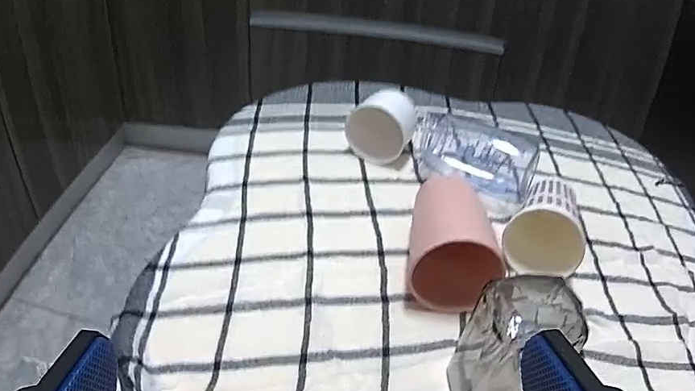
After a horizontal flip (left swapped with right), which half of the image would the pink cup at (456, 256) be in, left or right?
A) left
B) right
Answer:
A) left
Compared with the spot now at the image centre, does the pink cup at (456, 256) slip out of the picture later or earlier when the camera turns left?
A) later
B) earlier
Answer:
B) earlier
